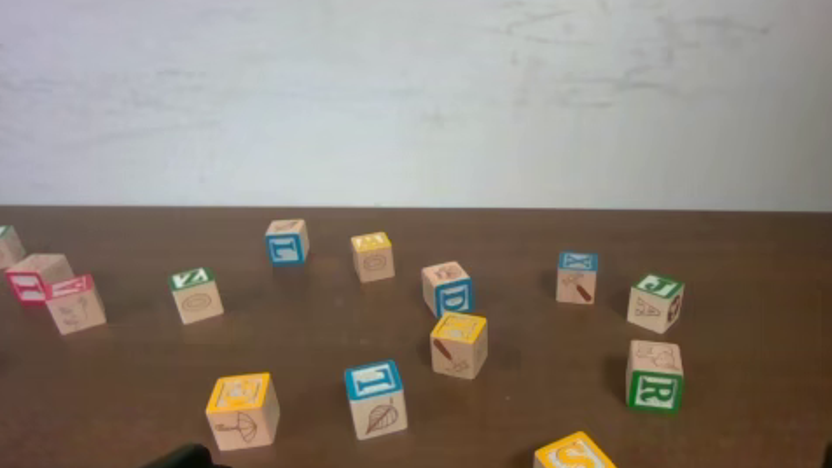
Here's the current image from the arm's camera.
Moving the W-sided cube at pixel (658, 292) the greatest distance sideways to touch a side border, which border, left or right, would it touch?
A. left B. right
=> A. left
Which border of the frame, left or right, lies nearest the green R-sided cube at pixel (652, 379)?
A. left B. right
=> B. right
